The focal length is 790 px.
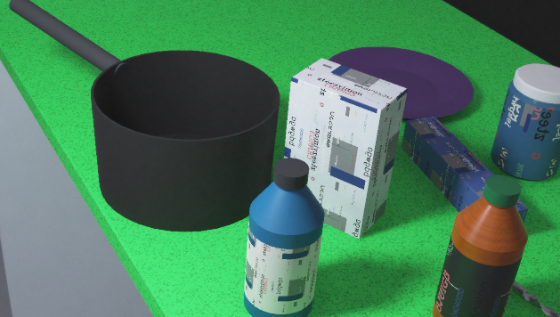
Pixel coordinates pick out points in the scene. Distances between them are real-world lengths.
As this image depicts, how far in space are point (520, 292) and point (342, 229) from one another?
0.642ft

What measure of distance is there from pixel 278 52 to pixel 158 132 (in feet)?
1.008

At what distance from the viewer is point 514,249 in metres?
0.677

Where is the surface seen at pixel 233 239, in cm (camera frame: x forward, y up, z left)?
(83.4, -8.5, 4.9)

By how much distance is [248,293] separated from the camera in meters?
0.732

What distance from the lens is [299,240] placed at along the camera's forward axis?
2.229 feet

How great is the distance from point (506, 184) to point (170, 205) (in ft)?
1.109

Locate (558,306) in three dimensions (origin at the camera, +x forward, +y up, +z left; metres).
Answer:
(0.782, -0.148, -0.278)

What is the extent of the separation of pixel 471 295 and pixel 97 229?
3.599 ft

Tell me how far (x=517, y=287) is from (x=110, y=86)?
0.488m

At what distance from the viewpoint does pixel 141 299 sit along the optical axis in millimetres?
1822

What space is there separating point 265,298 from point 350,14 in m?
0.757

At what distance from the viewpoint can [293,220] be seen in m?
0.674

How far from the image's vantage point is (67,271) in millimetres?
1671

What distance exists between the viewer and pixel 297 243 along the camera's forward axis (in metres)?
0.680

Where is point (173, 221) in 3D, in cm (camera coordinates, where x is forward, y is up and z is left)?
(82.9, -6.5, 11.1)

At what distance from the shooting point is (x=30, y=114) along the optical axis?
4.732 ft

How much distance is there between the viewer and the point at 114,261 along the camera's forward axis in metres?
1.722
